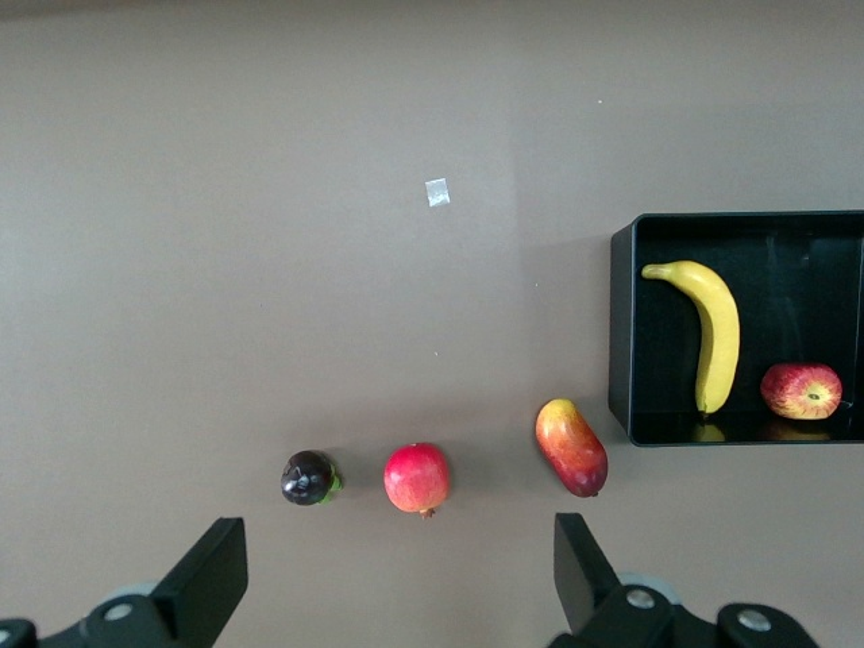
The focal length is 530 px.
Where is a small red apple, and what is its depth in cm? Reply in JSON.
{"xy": [799, 390], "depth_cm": 57.8}
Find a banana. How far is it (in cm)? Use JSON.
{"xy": [712, 297], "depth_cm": 59.4}
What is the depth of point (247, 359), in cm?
64.2
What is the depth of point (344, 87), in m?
0.61
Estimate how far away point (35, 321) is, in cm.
64.1
